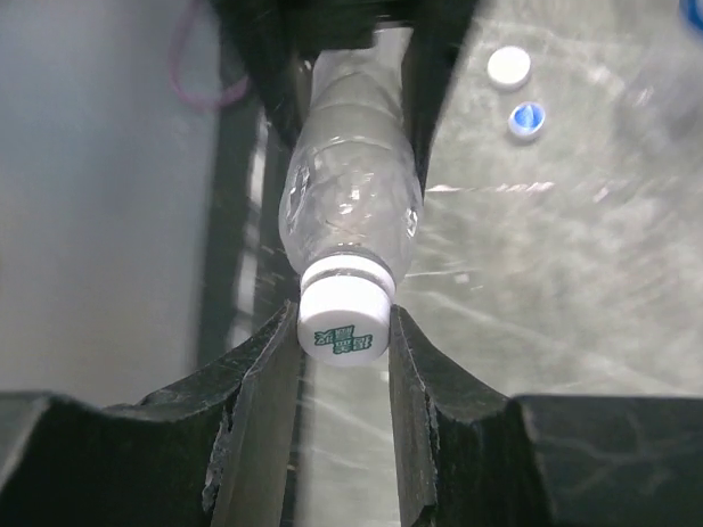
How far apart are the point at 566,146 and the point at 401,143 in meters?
0.292

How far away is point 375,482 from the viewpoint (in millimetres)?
373

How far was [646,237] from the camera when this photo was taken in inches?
14.71

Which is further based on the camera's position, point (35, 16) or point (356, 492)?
point (35, 16)

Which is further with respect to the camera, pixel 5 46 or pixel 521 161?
pixel 5 46

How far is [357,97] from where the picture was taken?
0.182 metres

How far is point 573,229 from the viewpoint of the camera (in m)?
0.387

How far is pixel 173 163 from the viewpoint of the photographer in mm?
482

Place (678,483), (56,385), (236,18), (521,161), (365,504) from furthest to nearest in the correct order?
(56,385) → (521,161) → (365,504) → (236,18) → (678,483)

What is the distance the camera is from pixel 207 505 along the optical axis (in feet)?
0.224

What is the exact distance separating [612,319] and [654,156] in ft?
0.499

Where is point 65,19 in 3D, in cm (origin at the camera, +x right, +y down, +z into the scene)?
(-36.2, -30.8, 56.6)

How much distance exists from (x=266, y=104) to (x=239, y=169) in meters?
0.301

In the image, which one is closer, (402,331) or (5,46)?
(402,331)

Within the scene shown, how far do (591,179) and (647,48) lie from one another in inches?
5.63

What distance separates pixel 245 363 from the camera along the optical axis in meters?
0.095

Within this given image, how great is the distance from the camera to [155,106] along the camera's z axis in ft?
1.657

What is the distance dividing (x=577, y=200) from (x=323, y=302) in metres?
0.336

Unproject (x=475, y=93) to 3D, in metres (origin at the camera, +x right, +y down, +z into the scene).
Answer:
(0.122, -0.166, 0.435)

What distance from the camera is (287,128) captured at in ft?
0.608

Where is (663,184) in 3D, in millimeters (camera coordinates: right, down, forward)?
(271, -68, 380)

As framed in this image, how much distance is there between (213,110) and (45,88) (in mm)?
237

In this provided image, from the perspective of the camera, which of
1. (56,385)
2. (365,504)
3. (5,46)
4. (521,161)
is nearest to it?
(365,504)
